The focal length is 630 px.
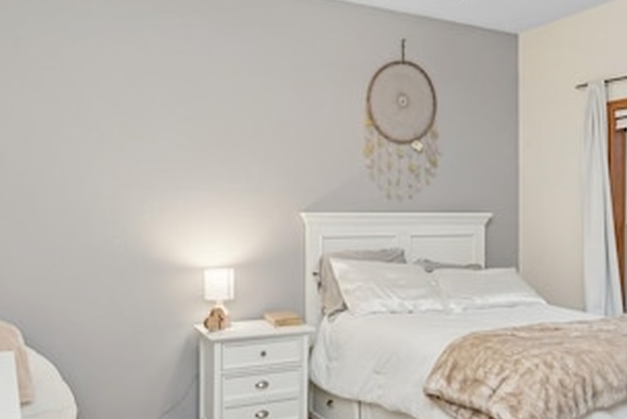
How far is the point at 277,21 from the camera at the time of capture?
387cm

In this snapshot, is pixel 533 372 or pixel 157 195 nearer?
pixel 533 372

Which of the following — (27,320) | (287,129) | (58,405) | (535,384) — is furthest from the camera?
(287,129)

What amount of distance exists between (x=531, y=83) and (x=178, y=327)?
2984 mm

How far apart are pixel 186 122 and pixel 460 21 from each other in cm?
207

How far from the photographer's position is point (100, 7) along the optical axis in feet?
11.4

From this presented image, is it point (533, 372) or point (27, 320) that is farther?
point (27, 320)

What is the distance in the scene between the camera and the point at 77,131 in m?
3.41

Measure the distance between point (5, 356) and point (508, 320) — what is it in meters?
2.27

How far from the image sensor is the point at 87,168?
3.42 m

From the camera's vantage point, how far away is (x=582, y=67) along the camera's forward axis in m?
4.13

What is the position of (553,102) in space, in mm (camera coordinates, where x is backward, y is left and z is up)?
(-4360, -1694, 749)

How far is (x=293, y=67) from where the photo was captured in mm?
3910

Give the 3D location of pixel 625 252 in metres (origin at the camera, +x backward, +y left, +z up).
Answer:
(-3.88, -1.99, -0.28)

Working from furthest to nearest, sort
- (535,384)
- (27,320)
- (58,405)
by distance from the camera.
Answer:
(27,320)
(58,405)
(535,384)

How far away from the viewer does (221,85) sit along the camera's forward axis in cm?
372

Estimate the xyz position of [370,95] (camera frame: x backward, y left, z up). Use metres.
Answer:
(-4.12, -0.38, 0.73)

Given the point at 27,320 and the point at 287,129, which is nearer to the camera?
the point at 27,320

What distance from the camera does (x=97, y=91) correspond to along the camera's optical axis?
345cm

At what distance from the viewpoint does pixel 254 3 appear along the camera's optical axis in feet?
12.5

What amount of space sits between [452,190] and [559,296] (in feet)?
3.41

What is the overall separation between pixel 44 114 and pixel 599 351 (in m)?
2.84

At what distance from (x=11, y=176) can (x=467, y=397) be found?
96.3 inches
